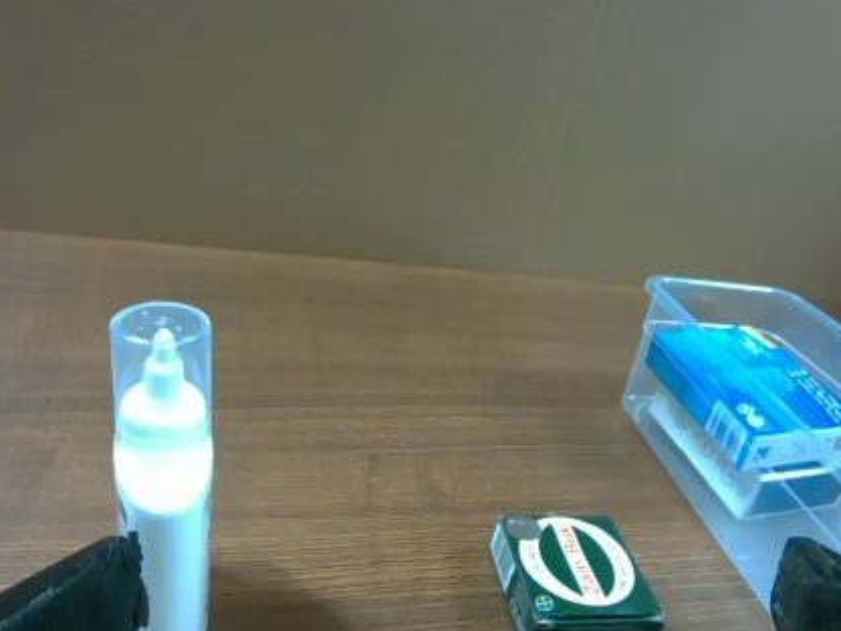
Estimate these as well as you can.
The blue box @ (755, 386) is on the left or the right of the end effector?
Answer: right
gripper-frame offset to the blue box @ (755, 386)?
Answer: 17.2 cm right, 12.2 cm down, 26.3 cm forward
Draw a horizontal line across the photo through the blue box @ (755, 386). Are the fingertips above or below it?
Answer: below
